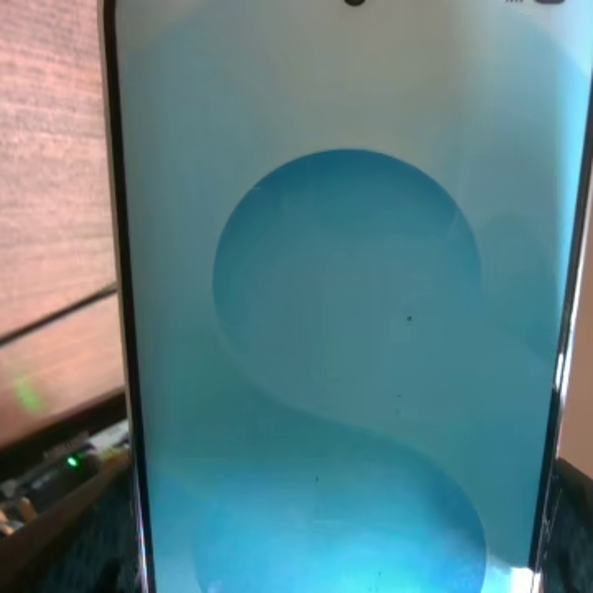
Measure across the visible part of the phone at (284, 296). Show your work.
True span ≈ 7.2 cm
Endpoints: (122, 296), (575, 296)
Span in the image = 575 - 122 = 453 px
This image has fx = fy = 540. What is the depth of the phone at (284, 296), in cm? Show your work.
Distance from the camera = focal length * true span / span in the image = 540 * 7.2 / 453 = 8.6 cm
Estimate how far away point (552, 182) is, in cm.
8.0
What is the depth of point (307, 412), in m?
0.09
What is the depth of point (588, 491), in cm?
7.7
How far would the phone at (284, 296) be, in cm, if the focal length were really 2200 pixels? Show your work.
Distance from the camera = focal length * true span / span in the image = 2200 * 7.2 / 453 = 35.0 cm
